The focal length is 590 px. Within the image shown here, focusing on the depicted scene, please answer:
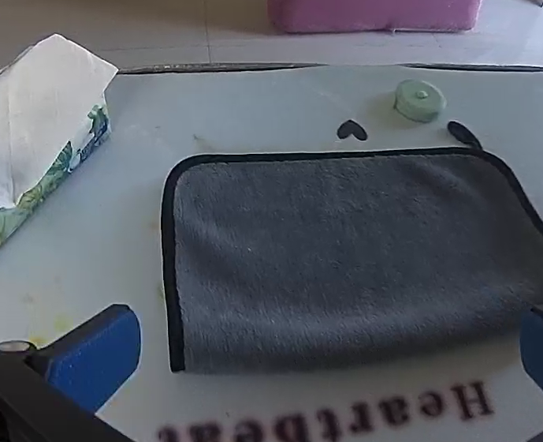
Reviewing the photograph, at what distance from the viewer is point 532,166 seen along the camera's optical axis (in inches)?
20.18

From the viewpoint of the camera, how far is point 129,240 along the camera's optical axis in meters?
0.42

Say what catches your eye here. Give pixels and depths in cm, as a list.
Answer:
- grey towel [359,257]: 42.2 cm
- tissue pack [5,142]: 39.0 cm

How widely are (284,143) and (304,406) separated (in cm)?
23.1

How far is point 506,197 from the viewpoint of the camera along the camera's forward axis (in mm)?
461

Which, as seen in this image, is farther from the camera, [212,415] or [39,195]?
[39,195]

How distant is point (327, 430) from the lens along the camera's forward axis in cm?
35.0

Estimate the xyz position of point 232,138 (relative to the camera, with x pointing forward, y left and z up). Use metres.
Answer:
(0.497, 0.034, 0.069)

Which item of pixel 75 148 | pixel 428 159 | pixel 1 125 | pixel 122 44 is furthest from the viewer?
pixel 122 44

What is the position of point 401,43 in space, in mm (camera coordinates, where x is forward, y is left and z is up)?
(1878, -432, 592)

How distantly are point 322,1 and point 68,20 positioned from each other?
2.741ft

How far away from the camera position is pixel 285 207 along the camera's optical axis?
445 millimetres

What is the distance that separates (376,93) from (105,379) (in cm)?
47.5

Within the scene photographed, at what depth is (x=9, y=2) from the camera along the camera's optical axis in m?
1.82

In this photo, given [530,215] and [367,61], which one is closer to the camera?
[530,215]

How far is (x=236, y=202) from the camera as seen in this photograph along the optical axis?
44.3cm

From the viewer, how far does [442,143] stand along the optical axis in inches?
20.36

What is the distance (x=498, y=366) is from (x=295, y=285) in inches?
6.10
